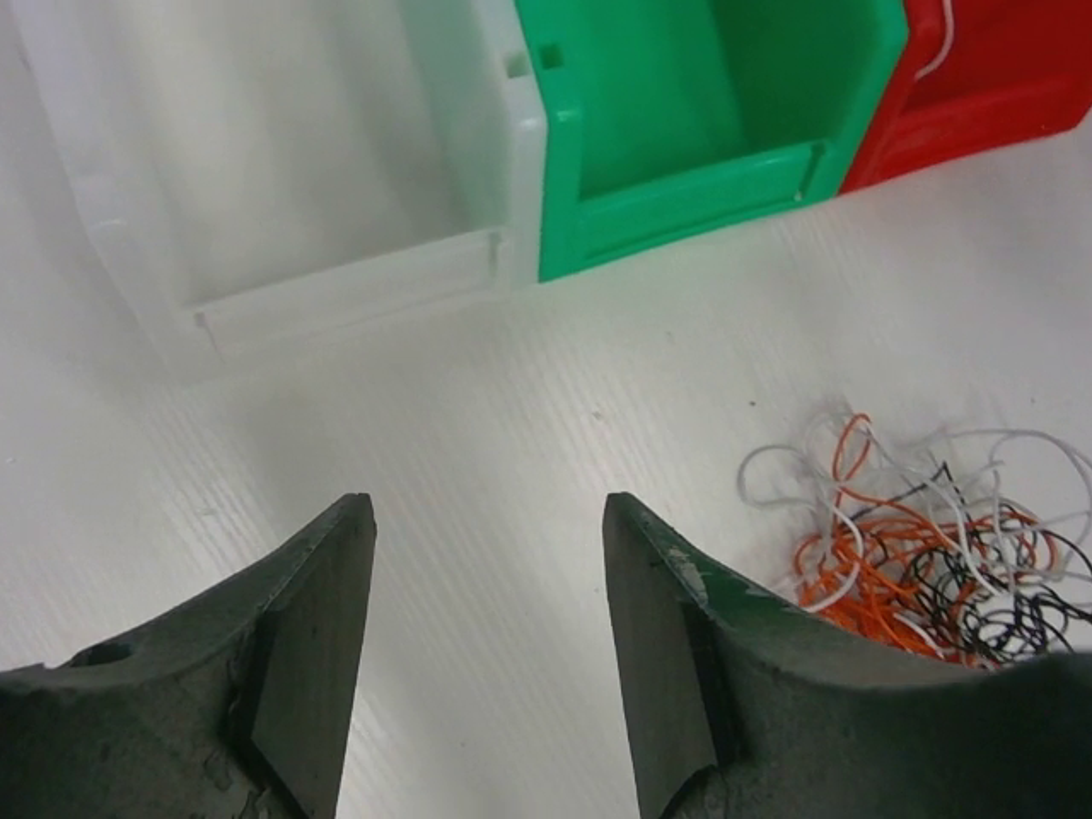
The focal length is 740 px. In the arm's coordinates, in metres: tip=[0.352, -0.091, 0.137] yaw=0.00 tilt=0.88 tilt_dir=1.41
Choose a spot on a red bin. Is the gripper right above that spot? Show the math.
Red bin: pixel (1009, 67)
Spot straight below the gripper: (422, 455)
Offset right in the image ≈ 0.235 m
Offset up in the image ≈ 0.154 m
Image right, in the arm's axes = (cos(yaw), sin(yaw)) = (cos(0.00), sin(0.00)) = (1.000, 0.000)
Image up, in the arm's axes = (-sin(yaw), cos(yaw)) = (0.000, 1.000)
Move = offset right × image right + offset up × image up = 0.235 × (1.000, 0.000) + 0.154 × (0.000, 1.000) = (0.235, 0.154) m
Goal = tip + move = (0.352, -0.091) + (0.235, 0.154) = (0.587, 0.063) m
Distance to move = √(0.235² + 0.154²) = 0.281 m
Lined up (within 0.02 m)? 0.281 ≥ 0.02, so no
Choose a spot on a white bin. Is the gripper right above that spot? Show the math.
White bin: pixel (301, 137)
Spot straight below the gripper: (422, 455)
Offset right in the image ≈ -0.043 m
Offset up in the image ≈ 0.114 m
Image right, in the arm's axes = (cos(yaw), sin(yaw)) = (cos(0.00), sin(0.00)) = (1.000, 0.000)
Image up, in the arm's axes = (-sin(yaw), cos(yaw)) = (0.000, 1.000)
Move = offset right × image right + offset up × image up = -0.043 × (1.000, 0.000) + 0.114 × (0.000, 1.000) = (-0.043, 0.114) m
Goal = tip + move = (0.352, -0.091) + (-0.043, 0.114) = (0.309, 0.023) m
Distance to move = √((-0.043)² + 0.114²) = 0.122 m
Lined up (within 0.02 m)? 0.122 ≥ 0.02, so no
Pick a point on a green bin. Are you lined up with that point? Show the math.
Green bin: pixel (712, 94)
Spot straight below the gripper: (422, 455)
Offset right in the image ≈ 0.116 m
Offset up in the image ≈ 0.142 m
Image right, in the arm's axes = (cos(yaw), sin(yaw)) = (cos(0.00), sin(0.00)) = (1.000, 0.000)
Image up, in the arm's axes = (-sin(yaw), cos(yaw)) = (0.000, 1.000)
Move = offset right × image right + offset up × image up = 0.116 × (1.000, 0.000) + 0.142 × (0.000, 1.000) = (0.116, 0.142) m
Goal = tip + move = (0.352, -0.091) + (0.116, 0.142) = (0.468, 0.051) m
Distance to move = √(0.116² + 0.142²) = 0.183 m
Lined up (within 0.02 m)? 0.183 ≥ 0.02, so no
